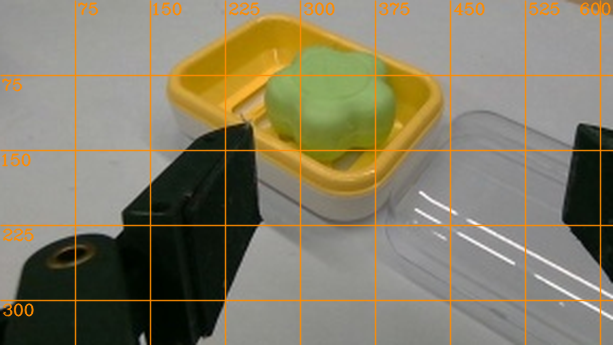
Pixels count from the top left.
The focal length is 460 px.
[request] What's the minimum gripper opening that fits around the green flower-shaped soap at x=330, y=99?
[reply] 6 centimetres
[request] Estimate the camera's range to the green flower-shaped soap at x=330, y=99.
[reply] 22 centimetres
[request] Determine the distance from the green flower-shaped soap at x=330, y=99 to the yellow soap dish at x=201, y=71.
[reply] 8 centimetres
